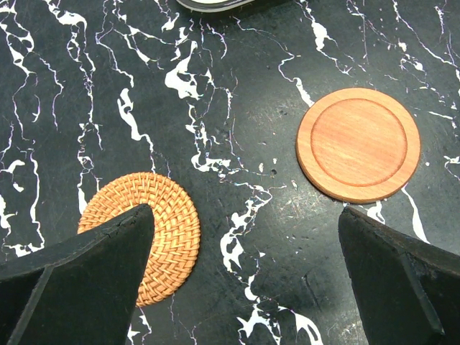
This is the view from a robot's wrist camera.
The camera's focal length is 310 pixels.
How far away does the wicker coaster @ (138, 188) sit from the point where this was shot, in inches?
9.5 in.
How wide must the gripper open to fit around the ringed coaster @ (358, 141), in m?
The ringed coaster @ (358, 141): about 0.089 m.
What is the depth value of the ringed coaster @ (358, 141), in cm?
It's 23.0 cm away.
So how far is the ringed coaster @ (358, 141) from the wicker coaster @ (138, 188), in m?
Straight line: 0.171 m.
